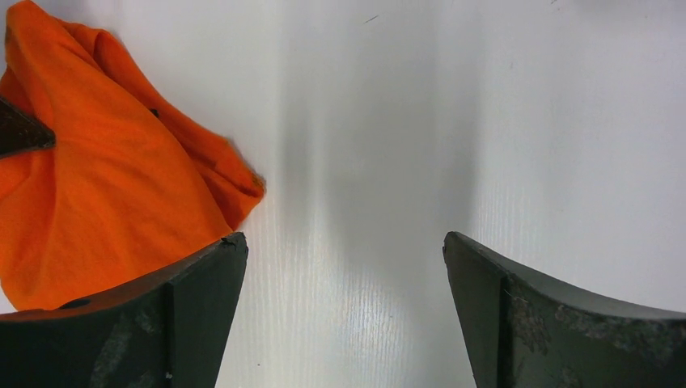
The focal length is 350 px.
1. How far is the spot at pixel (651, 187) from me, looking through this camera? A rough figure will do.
I'd say 27 centimetres.
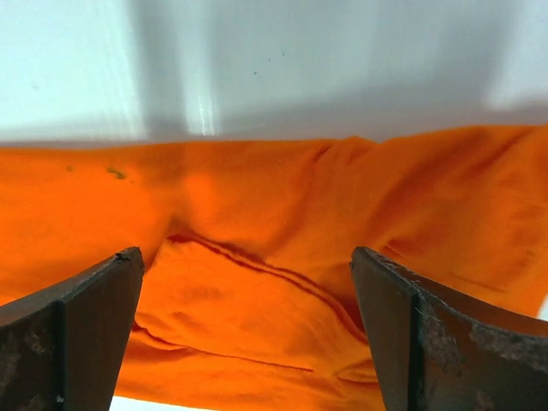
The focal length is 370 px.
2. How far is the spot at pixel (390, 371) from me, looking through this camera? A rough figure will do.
I'd say 11 centimetres.
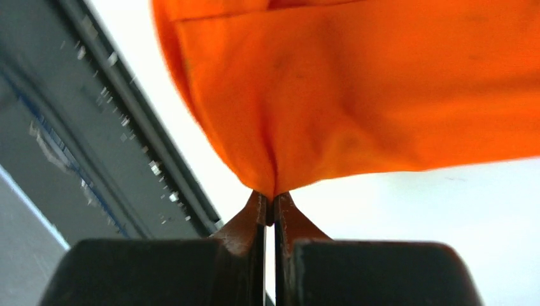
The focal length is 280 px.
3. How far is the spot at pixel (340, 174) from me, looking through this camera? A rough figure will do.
I'd say 18 centimetres.
